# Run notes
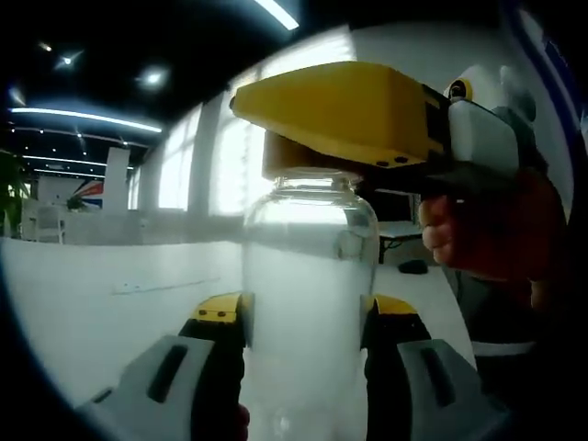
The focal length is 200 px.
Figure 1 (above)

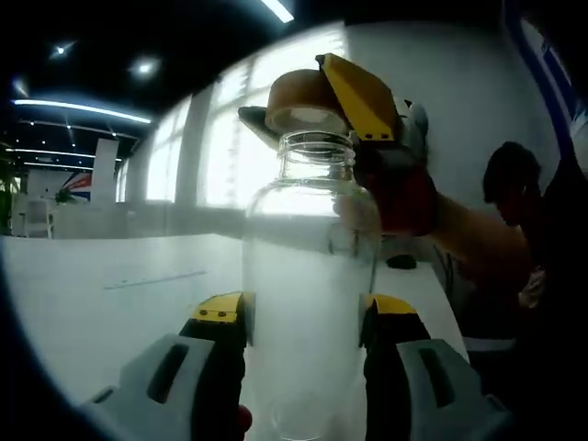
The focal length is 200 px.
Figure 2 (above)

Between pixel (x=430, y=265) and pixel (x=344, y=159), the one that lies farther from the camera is pixel (x=430, y=265).
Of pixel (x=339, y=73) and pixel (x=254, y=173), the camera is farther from pixel (x=254, y=173).
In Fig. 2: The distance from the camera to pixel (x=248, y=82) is 71.1 inches.
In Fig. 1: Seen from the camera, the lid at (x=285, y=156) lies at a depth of 3.1 inches.
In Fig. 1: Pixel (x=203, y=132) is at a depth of 94.3 inches.
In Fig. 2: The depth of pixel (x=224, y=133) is 73.8 inches.
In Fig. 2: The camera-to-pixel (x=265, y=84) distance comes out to 66.0 inches.
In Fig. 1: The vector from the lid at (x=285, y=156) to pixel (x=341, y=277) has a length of 2.1 inches.
